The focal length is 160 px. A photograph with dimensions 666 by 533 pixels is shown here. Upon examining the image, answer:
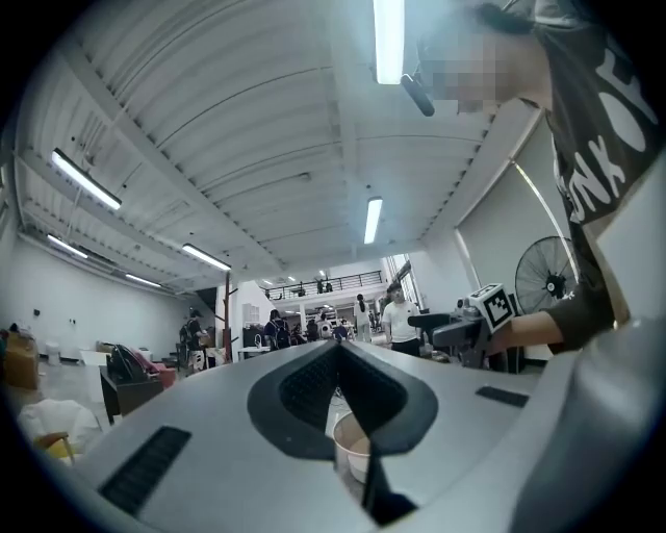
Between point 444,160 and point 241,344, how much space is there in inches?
228.52

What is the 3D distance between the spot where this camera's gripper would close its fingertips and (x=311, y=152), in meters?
1.899

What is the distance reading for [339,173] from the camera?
5.944ft

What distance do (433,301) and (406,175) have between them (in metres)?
3.518

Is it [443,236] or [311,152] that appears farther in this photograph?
[443,236]

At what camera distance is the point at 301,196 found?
207.8 cm

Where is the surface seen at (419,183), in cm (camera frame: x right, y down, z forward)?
(130.3, -126.6, 210.4)

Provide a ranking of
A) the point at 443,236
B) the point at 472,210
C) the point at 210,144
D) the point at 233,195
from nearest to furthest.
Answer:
the point at 210,144 → the point at 233,195 → the point at 472,210 → the point at 443,236

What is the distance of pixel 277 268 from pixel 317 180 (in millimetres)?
2759

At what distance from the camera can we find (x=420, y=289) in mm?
4613

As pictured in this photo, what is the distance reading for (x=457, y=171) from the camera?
1.860 m

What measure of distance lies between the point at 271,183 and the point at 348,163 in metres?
0.982

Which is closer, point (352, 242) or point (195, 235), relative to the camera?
point (195, 235)

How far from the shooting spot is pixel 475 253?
2.458 m

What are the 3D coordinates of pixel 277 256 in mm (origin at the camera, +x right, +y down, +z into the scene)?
(-1428, -216, 3716)

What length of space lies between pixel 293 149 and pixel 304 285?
14.920ft

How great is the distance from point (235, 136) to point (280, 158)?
52.2cm

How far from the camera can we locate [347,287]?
5.442m

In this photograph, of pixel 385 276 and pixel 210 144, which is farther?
pixel 385 276

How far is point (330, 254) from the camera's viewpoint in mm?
4085

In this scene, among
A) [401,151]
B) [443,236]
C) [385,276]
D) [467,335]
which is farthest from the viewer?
[385,276]

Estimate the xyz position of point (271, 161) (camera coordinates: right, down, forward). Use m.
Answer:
(-0.718, -1.155, 1.494)

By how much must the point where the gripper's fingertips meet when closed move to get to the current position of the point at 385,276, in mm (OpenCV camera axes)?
(1793, 344, 5404)

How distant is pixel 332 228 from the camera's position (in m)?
2.972

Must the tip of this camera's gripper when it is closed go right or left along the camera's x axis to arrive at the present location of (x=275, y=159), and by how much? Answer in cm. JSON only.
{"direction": "left", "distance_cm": 67.2}

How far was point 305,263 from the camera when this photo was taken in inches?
163.46

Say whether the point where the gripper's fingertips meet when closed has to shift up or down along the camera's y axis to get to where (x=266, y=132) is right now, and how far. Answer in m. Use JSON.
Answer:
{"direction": "up", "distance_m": 1.339}
